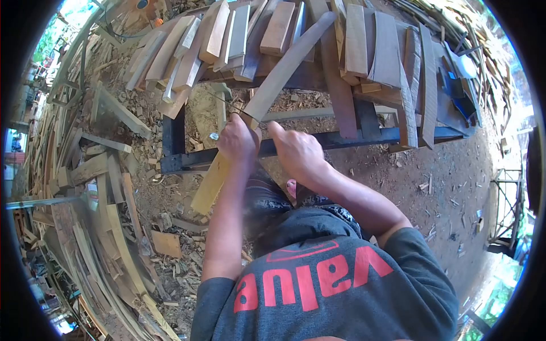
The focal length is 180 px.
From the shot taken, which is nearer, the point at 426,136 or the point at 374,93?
the point at 374,93

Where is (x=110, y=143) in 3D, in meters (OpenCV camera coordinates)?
(-1.537, -0.259, 1.092)

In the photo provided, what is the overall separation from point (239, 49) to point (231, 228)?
388 mm

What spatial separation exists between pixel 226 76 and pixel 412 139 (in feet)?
1.548

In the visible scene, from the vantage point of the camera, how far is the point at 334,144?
1.292ft

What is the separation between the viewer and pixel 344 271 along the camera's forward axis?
7.76 inches

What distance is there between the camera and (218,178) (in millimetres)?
379

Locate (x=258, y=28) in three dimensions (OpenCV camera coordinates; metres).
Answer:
(-0.040, -0.387, 0.356)

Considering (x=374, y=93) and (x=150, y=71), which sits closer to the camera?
(x=374, y=93)

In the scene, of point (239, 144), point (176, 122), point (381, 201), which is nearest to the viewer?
point (381, 201)

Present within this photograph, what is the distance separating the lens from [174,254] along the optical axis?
1121mm

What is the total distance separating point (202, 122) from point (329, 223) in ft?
3.405

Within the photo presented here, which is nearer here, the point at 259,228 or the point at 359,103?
the point at 359,103

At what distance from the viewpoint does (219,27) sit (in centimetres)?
32.3

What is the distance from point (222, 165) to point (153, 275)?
1.590 metres

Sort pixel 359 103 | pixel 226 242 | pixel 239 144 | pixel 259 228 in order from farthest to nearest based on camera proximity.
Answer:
pixel 259 228 → pixel 359 103 → pixel 239 144 → pixel 226 242

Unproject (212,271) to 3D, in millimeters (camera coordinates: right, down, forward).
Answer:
(-107, 175, 257)

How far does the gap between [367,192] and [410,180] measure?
109.4 centimetres

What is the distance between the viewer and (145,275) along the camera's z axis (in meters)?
1.135

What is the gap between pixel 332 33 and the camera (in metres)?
0.336

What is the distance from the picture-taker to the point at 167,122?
1.373 feet

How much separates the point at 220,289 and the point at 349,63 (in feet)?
1.557

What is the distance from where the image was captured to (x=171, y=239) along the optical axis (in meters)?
1.102
